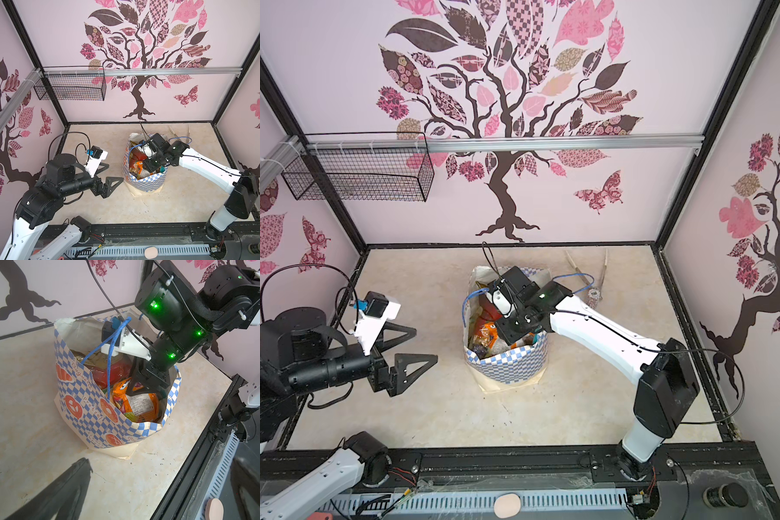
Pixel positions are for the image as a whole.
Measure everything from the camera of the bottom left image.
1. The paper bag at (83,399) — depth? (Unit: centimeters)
Around 28.7 centimeters.
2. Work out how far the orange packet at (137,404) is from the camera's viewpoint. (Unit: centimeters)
Around 32.0 centimeters.
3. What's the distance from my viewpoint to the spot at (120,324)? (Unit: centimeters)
Around 26.1 centimeters.
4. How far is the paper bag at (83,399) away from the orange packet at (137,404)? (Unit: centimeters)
Around 10.6 centimeters.
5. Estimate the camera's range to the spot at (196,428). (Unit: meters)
Around 0.502 meters.
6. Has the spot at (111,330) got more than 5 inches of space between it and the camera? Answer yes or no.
Yes.
